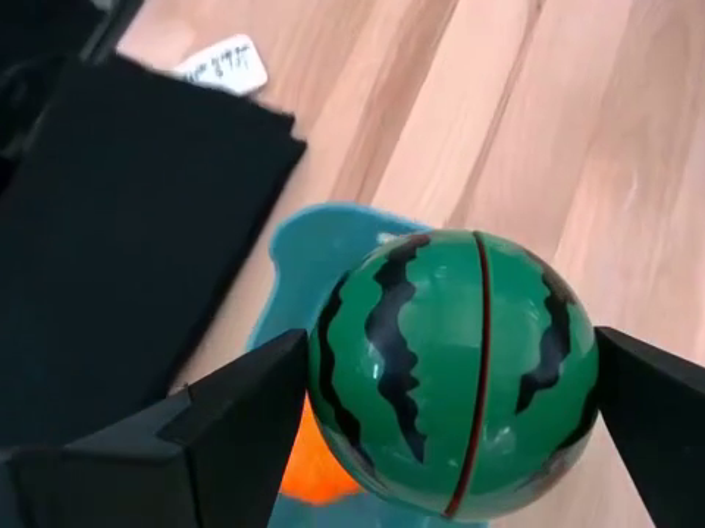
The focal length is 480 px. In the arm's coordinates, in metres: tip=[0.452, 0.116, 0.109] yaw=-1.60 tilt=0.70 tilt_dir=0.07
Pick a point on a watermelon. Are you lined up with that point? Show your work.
Watermelon: pixel (453, 373)
Going straight down, the gripper lands at: (447, 345)
Gap right in the image: about 0.000 m
Gap up in the image: about -0.010 m
Image right, in the arm's axes = (cos(yaw), sin(yaw)) = (cos(-1.60), sin(-1.60)) = (-0.029, -1.000)
Image up, in the arm's axes = (-sin(yaw), cos(yaw)) = (1.000, -0.029)
Move = gap right * image right + gap up * image up = 0.000 * (-0.029, -1.000) + (-0.010) * (1.000, -0.029) = (-0.010, 0.000) m
New position = tip + move = (0.452, 0.116) + (-0.010, 0.000) = (0.442, 0.116) m
Length of the move = sqrt((-0.010)^2 + 0.000^2) = 0.010 m
Lined up (within 0.02 m)? 0.010 < 0.02, so yes
